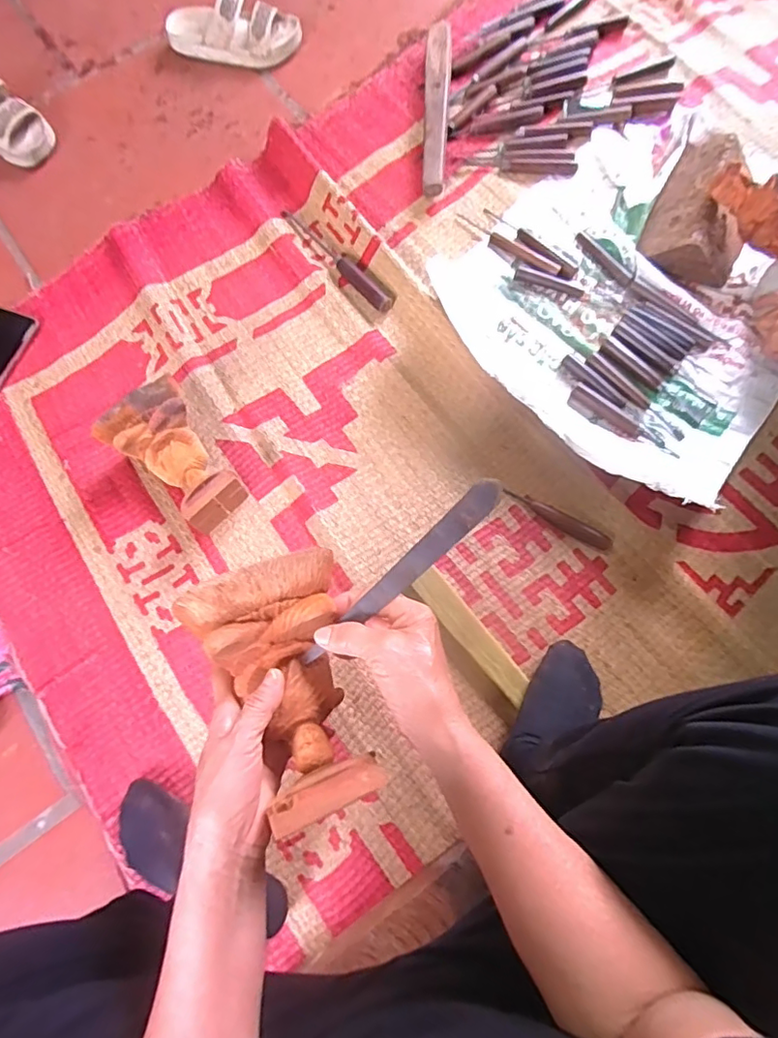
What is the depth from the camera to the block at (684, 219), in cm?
78.6
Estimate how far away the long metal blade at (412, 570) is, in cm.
40.4
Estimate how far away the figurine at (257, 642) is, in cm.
39.9
